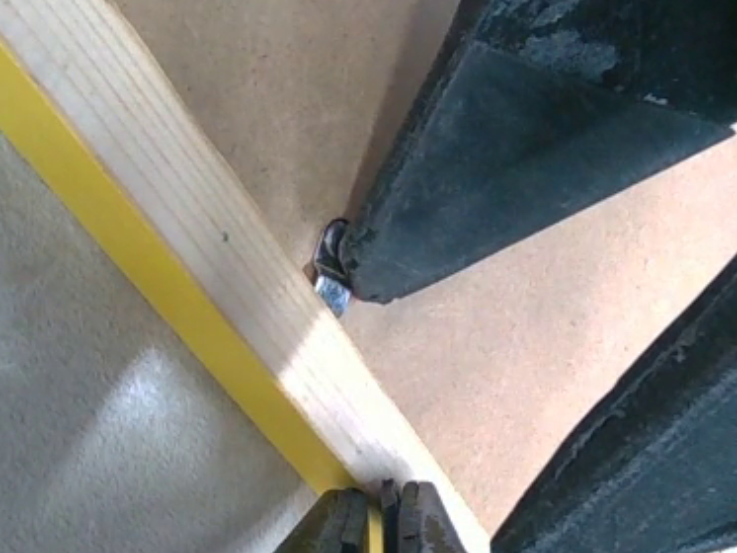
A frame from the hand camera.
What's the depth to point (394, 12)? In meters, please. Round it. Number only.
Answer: 0.15
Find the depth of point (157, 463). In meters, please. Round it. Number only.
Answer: 0.13
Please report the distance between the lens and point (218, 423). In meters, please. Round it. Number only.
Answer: 0.14
